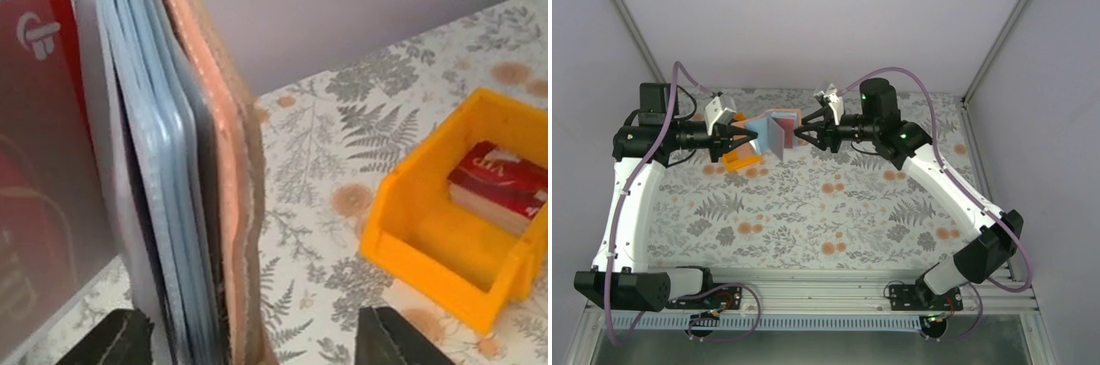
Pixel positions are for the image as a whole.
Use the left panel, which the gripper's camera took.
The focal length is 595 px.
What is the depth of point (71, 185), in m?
0.116
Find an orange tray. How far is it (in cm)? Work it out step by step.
Location: (445, 238)
Edges: (422, 294), (543, 112)
Size in pixels = sqrt((543 - 422)**2 + (294 - 112)**2) = 219 px
Actual size ~ 18.3 cm
Distance from the camera = focal length * actual size / size in pixels = 595 * 18.3 / 219 = 49.7 cm
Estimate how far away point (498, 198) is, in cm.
49.4
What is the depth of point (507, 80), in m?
0.641
